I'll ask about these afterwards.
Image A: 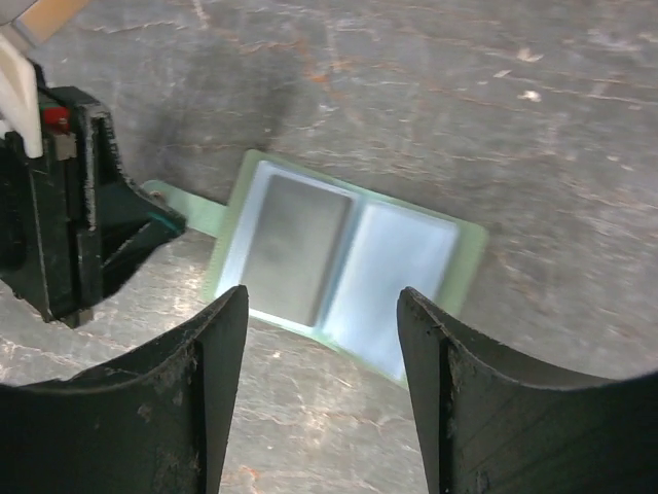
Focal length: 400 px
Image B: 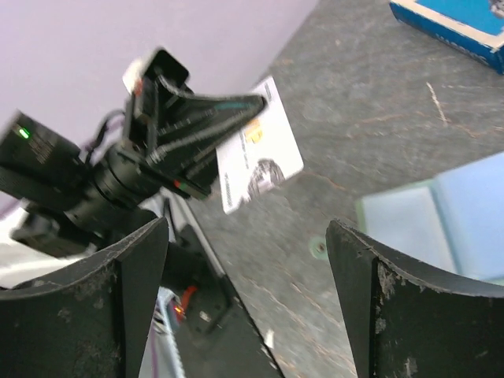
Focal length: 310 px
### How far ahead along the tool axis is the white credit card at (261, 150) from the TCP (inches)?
2.0 inches

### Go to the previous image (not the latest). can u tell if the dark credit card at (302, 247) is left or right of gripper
left

